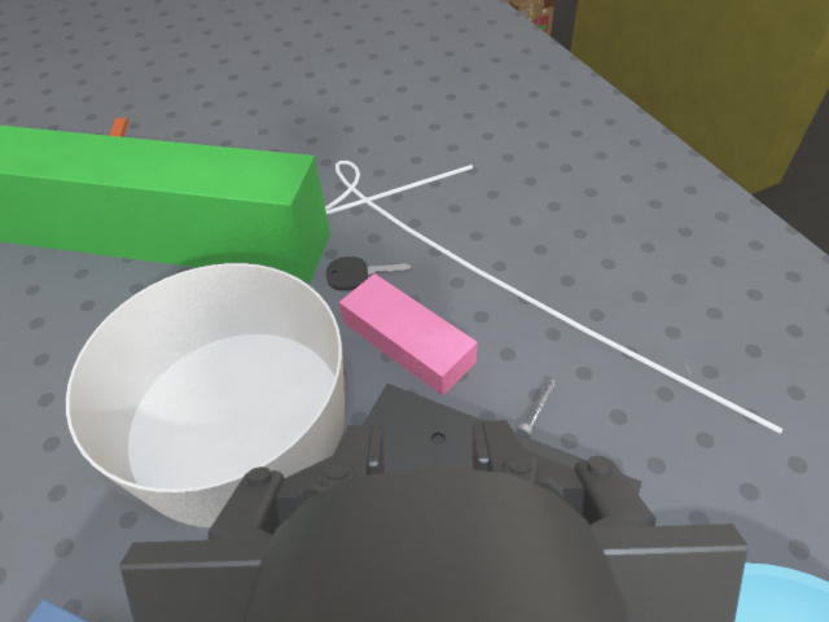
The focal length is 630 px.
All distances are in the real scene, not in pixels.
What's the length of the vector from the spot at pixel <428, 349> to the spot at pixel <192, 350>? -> 14.6 cm
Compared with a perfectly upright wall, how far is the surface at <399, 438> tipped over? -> 90°
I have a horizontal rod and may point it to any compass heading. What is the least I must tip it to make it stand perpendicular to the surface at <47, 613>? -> 90°
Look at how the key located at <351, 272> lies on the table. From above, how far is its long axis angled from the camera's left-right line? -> 4°
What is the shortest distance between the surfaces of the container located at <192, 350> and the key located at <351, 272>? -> 4.6 cm
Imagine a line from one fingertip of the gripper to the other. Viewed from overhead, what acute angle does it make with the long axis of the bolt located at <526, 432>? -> 57°
